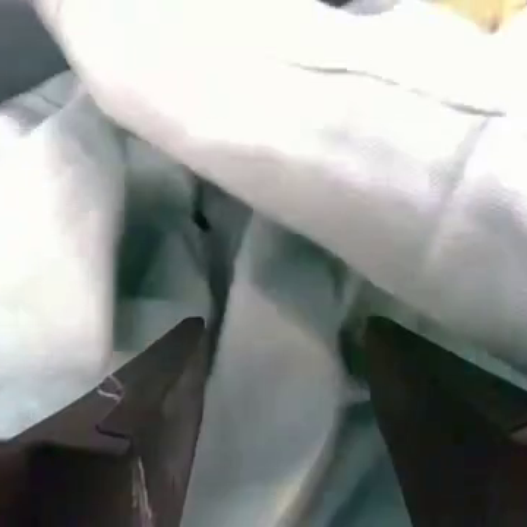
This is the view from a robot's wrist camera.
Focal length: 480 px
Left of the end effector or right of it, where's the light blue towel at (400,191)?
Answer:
Right, as far as I can tell.
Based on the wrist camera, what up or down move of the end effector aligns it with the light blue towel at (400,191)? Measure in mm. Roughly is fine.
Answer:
The light blue towel at (400,191) is 40 mm up.
